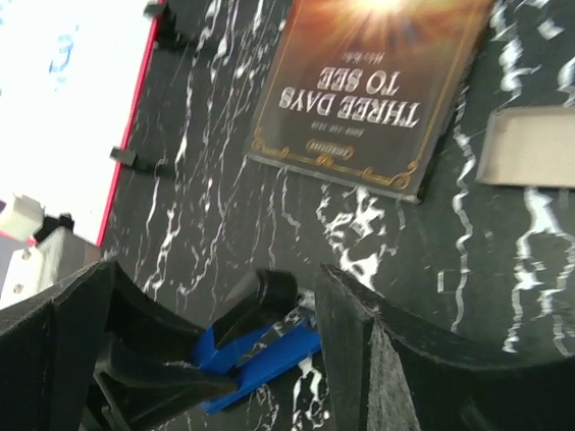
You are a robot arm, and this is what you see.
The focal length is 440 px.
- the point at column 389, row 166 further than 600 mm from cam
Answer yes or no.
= No.
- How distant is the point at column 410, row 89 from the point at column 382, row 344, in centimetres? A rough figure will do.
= 23
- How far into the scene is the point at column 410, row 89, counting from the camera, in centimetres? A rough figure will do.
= 29
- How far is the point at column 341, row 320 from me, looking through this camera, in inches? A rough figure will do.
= 4
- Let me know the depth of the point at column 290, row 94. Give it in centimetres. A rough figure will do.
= 34
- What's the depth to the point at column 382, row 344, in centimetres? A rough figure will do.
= 8
